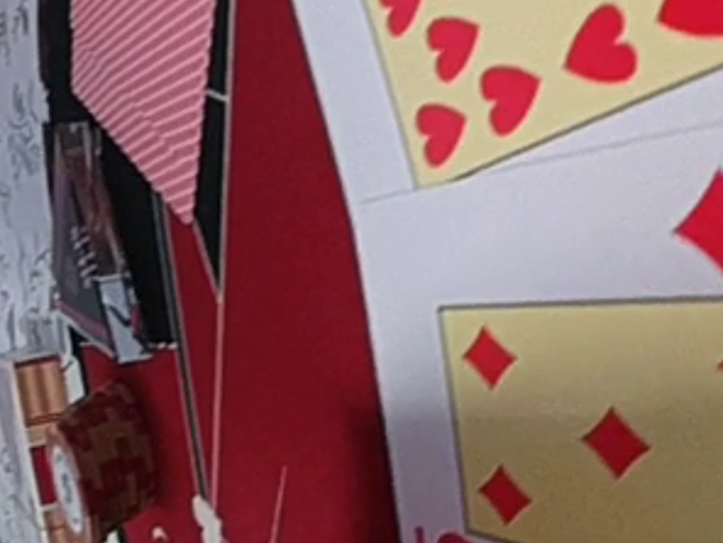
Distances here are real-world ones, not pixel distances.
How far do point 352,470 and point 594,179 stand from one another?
7.0cm

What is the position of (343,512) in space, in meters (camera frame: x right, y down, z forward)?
(-0.003, 0.041, 0.139)

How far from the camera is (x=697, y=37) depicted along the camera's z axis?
0.072 m

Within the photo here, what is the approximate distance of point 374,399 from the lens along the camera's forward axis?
0.126 meters

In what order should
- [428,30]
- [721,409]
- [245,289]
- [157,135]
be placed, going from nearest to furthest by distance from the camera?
[721,409] < [428,30] < [245,289] < [157,135]

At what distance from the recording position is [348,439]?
0.135 m

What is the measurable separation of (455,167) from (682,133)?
0.110 ft

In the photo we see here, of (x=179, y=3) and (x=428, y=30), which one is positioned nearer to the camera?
(x=428, y=30)

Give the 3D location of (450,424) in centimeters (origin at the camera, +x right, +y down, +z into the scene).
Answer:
(1.2, 2.0, 11.2)

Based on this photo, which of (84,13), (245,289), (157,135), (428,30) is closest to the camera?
(428,30)

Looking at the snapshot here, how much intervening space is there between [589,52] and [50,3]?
209mm

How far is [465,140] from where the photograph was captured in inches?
3.99

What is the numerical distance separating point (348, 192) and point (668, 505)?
2.57 inches

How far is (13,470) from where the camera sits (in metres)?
0.467

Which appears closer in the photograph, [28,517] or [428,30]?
[428,30]

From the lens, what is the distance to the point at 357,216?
0.404 feet

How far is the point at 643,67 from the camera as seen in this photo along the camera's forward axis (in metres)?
0.078

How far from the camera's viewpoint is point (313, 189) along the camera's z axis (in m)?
0.132

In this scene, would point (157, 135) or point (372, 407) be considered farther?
point (157, 135)

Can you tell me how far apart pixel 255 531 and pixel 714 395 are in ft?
0.390

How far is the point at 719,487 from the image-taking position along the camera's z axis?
0.077 meters

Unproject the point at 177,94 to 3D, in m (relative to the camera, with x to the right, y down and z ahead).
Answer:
(-0.038, -0.038, 0.170)

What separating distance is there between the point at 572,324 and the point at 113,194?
0.155m
